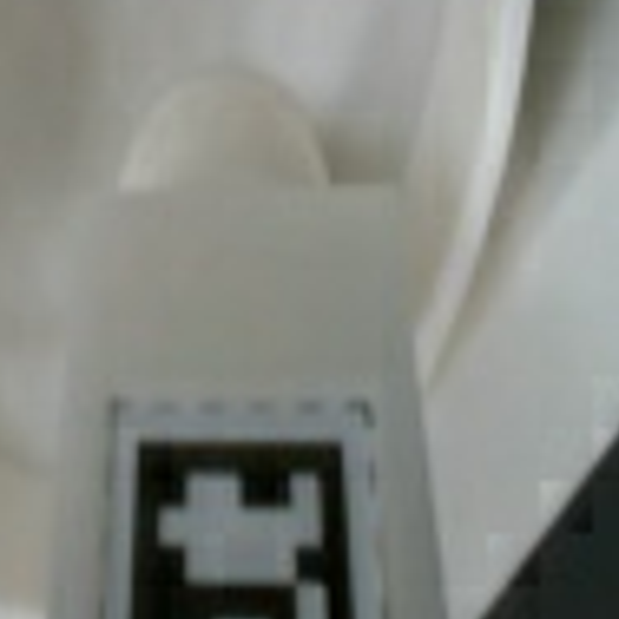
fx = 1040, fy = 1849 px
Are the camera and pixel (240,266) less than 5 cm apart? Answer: Nope
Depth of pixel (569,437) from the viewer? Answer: Approximately 13.7 cm
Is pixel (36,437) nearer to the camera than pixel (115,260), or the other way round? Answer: Pixel (115,260)
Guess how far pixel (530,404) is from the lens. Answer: Approximately 13.5 cm
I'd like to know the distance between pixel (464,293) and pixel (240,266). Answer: Approximately 4.5 cm
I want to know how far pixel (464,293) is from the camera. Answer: Approximately 13.3 cm
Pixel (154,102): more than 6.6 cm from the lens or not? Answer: Yep
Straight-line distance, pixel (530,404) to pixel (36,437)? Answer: Approximately 7.1 cm
